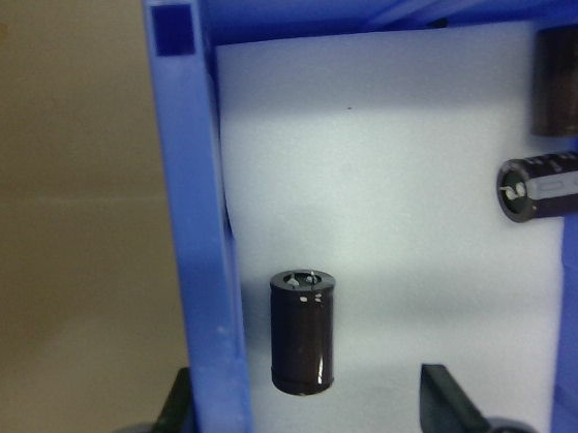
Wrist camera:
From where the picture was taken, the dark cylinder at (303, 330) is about 22.0cm away.
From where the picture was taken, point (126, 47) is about 22.5cm away.
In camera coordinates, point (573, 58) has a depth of 20.9cm.
